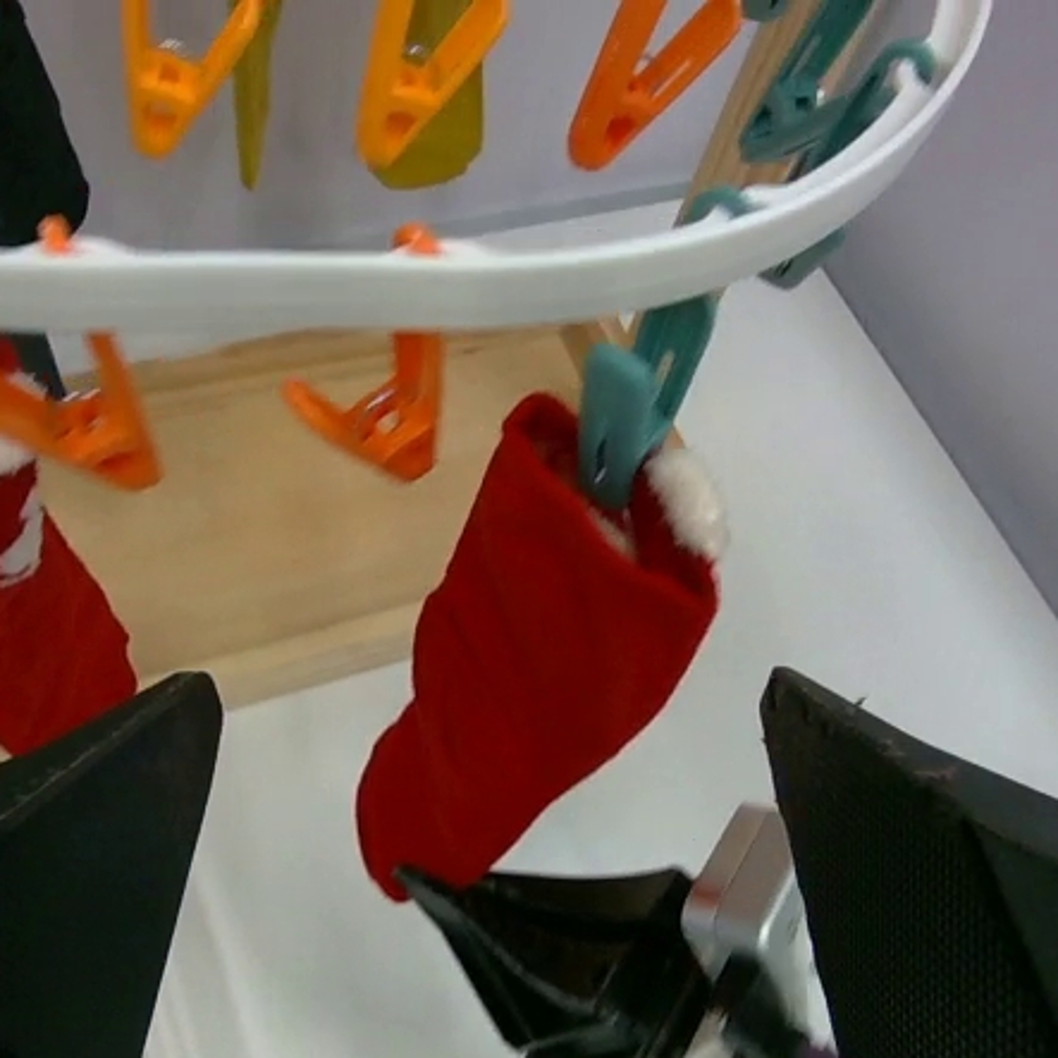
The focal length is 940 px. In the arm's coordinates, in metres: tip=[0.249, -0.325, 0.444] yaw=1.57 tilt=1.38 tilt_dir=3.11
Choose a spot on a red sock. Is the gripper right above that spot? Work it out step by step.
Red sock: at (524, 646)
Spot straight below the gripper: (370, 974)
Gap right in the picture ≈ 0.023 m
Gap up in the picture ≈ 0.047 m
Picture right, in the arm's axes = (cos(yaw), sin(yaw)) = (cos(1.57), sin(1.57)) = (0.001, 1.000)
Picture up, in the arm's axes = (-sin(yaw), cos(yaw)) = (-1.000, 0.001)
Move = gap right × picture right + gap up × picture up = 0.023 × (0.001, 1.000) + 0.047 × (-1.000, 0.001) = (-0.047, 0.023) m
Target = tip + move = (0.249, -0.325) + (-0.047, 0.023) = (0.202, -0.302) m
Distance to move = √((-0.047)² + 0.023²) = 0.052 m
Lined up (within 0.02 m)? 0.052 ≥ 0.02, so no
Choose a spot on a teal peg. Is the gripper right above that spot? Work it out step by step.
Teal peg: at (643, 407)
Spot straight below the gripper: (370, 974)
Gap right in the picture ≈ 0.034 m
Gap up in the picture ≈ 0.067 m
Picture right, in the arm's axes = (cos(yaw), sin(yaw)) = (cos(1.57), sin(1.57)) = (0.001, 1.000)
Picture up, in the arm's axes = (-sin(yaw), cos(yaw)) = (-1.000, 0.001)
Move = gap right × picture right + gap up × picture up = 0.034 × (0.001, 1.000) + 0.067 × (-1.000, 0.001) = (-0.067, 0.034) m
Target = tip + move = (0.249, -0.325) + (-0.067, 0.034) = (0.182, -0.291) m
Distance to move = √((-0.067)² + 0.034²) = 0.075 m
Lined up (within 0.02 m)? 0.075 ≥ 0.02, so no
